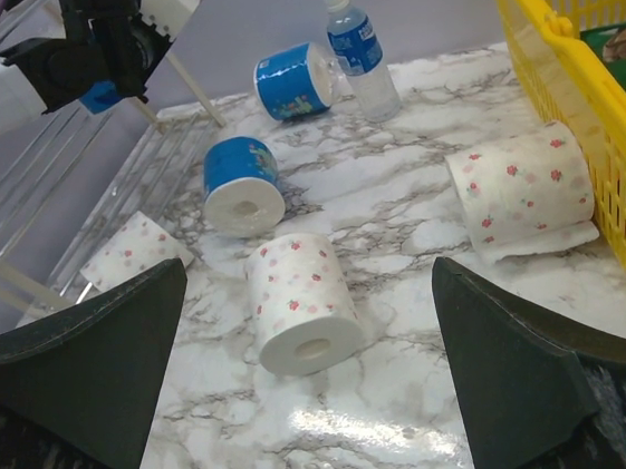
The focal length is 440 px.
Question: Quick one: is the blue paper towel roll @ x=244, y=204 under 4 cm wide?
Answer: No

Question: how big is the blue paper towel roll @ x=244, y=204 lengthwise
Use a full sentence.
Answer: The longest measurement of the blue paper towel roll @ x=244, y=204 is around 14.5 cm.

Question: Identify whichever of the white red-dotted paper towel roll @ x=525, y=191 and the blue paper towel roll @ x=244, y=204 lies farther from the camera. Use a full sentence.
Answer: Of the pair the white red-dotted paper towel roll @ x=525, y=191 and the blue paper towel roll @ x=244, y=204, the one farther out is the blue paper towel roll.

